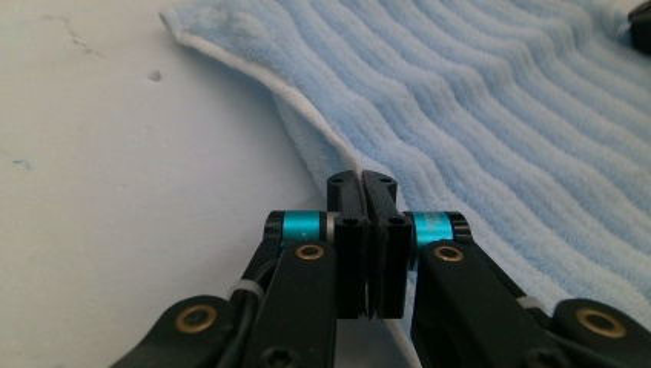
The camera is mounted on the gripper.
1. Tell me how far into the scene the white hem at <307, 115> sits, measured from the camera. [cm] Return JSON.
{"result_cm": 11.8}
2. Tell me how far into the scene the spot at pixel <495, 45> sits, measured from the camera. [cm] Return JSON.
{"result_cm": 17.7}
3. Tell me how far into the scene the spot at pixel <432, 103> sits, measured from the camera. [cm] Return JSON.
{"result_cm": 15.0}
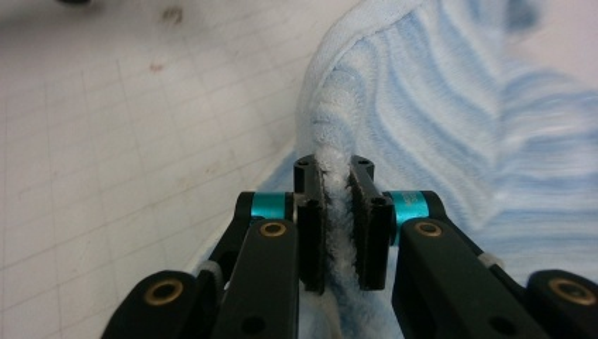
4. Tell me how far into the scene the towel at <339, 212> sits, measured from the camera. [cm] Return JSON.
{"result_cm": 9.4}
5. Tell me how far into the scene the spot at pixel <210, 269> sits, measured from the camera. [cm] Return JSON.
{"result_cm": 6.4}
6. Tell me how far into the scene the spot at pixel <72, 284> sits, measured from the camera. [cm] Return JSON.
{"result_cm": 14.3}
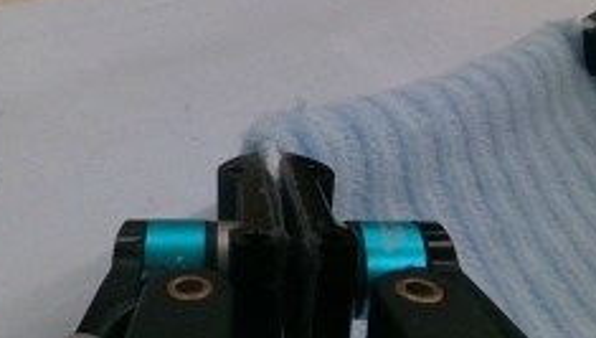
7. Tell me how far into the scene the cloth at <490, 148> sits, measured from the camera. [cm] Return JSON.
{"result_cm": 22.6}
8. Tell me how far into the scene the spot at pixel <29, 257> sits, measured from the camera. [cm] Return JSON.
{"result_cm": 15.1}
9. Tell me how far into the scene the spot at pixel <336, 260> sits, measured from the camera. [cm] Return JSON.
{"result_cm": 7.8}
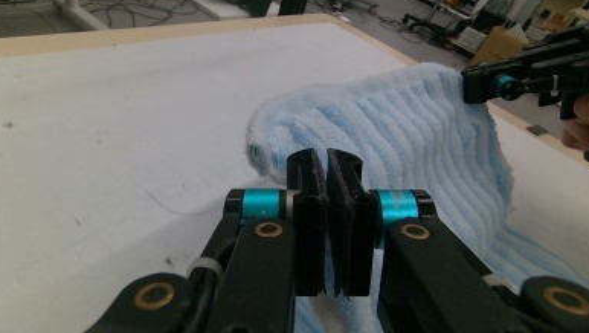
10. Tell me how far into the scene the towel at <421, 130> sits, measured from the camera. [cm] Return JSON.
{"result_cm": 21.4}
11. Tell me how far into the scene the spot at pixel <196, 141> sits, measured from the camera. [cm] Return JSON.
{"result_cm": 26.5}
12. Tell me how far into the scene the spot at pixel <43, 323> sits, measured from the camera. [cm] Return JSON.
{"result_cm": 14.7}
